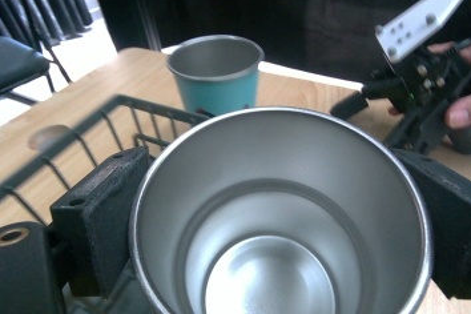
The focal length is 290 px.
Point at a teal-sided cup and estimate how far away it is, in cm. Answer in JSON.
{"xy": [213, 64], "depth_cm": 29.2}
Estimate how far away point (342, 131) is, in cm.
9.0
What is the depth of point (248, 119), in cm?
9.4
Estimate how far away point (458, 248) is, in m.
0.069
